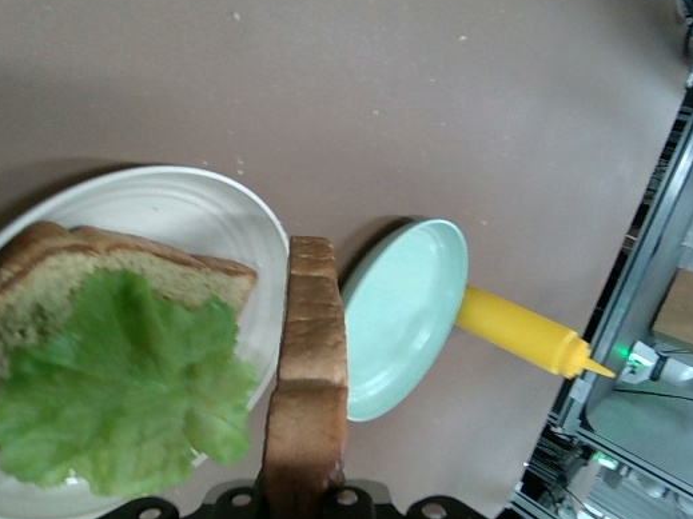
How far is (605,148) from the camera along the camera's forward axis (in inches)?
33.69

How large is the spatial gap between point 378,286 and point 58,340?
0.279 metres

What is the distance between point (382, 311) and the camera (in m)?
0.482

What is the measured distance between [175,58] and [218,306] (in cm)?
12.8

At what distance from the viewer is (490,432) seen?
0.983 metres

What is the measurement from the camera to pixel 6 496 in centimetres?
24.7

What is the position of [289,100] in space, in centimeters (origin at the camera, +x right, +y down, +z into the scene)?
(-3.5, -9.5, 31.1)

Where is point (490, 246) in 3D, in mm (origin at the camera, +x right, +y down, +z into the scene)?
(175, -16, 632)

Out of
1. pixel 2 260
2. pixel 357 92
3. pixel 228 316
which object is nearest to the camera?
pixel 2 260

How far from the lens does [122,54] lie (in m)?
0.229

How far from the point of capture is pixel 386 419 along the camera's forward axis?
0.593 m

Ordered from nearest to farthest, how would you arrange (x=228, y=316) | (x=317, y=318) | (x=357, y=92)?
(x=317, y=318) → (x=228, y=316) → (x=357, y=92)

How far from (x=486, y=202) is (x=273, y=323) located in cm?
32.5

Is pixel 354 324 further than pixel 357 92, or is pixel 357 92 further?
pixel 354 324

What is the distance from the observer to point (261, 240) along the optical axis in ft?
1.035

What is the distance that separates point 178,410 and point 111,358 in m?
0.049

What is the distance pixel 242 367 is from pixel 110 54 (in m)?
0.186

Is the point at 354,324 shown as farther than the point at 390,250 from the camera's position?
Yes

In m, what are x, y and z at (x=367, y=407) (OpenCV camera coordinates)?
(0.020, 0.143, 0.497)

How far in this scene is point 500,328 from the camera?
1.811 feet

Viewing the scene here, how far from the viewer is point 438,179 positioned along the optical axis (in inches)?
18.80

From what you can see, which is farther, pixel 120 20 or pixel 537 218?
pixel 537 218

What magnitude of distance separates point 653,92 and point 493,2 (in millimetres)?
690
